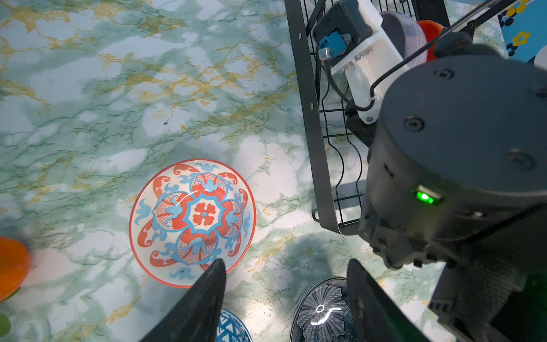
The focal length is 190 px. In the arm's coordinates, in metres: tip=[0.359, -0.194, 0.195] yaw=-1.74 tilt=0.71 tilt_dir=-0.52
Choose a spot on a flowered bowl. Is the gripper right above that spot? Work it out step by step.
Flowered bowl: pixel (192, 221)
Spot straight below the gripper: (249, 231)
Offset right in the image: about -0.067 m
Offset up in the image: about 0.007 m
Image right, in the arm's axes = (cos(yaw), sin(yaw)) = (cos(-1.74), sin(-1.74)) = (-0.168, -0.986)
Image up, in the arm's axes = (-sin(yaw), cos(yaw)) = (0.986, -0.168)
Move = offset right * image right + offset up * image up = -0.067 * (-0.168, -0.986) + 0.007 * (0.986, -0.168) = (0.018, 0.065) m
Goal = tip + move = (0.359, -0.194) + (0.018, 0.065) = (0.377, -0.129) m
Distance to move = sqrt(0.018^2 + 0.065^2) = 0.067 m
Lined up (within 0.02 m)? 0.067 >= 0.02, so no
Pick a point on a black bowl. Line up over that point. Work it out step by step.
Black bowl: pixel (322, 310)
Spot straight below the gripper: (249, 231)
Offset right in the image: about 0.109 m
Offset up in the image: about -0.109 m
Image right, in the arm's axes = (cos(yaw), sin(yaw)) = (cos(-1.74), sin(-1.74)) = (-0.168, -0.986)
Image up, in the arm's axes = (-sin(yaw), cos(yaw)) = (0.986, -0.168)
Move = offset right * image right + offset up * image up = 0.109 * (-0.168, -0.986) + (-0.109) * (0.986, -0.168) = (-0.126, -0.089) m
Goal = tip + move = (0.359, -0.194) + (-0.126, -0.089) = (0.233, -0.283) m
Distance to move = sqrt((-0.126)^2 + (-0.089)^2) = 0.154 m
Lined up before the move (within 0.02 m)? 0.154 >= 0.02, so no
